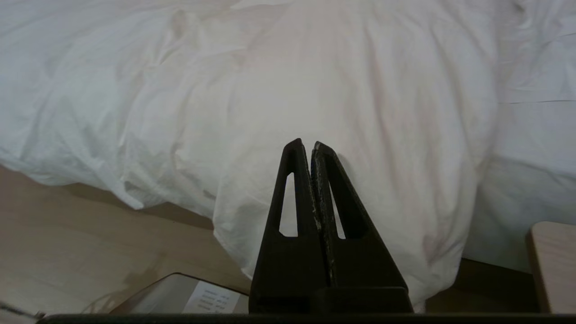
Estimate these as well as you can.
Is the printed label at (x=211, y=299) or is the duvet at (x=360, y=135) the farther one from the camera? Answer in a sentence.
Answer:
Comparing how far the printed label at (x=211, y=299) and the duvet at (x=360, y=135) are from the camera, the farther is the printed label.
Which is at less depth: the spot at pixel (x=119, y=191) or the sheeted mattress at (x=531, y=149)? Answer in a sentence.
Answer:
Looking at the spot at pixel (x=119, y=191) and the sheeted mattress at (x=531, y=149), what sits nearer the lens is the sheeted mattress at (x=531, y=149).
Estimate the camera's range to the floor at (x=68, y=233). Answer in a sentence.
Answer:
Measured from the camera, the floor at (x=68, y=233) is 1142 mm away.
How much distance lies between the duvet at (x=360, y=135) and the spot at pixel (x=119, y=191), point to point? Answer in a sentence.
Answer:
The real-world distance between the duvet at (x=360, y=135) and the spot at pixel (x=119, y=191) is approximately 507 mm.
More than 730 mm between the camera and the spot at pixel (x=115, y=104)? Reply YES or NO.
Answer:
NO.
